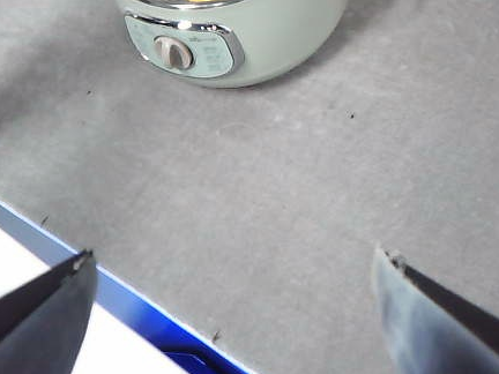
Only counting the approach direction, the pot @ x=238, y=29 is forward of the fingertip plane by 36.9 cm.
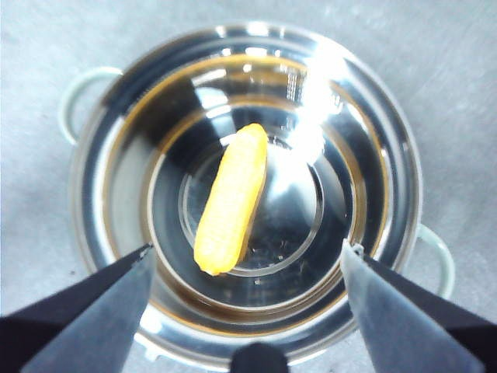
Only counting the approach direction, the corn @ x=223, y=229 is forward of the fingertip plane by 13.2 cm.
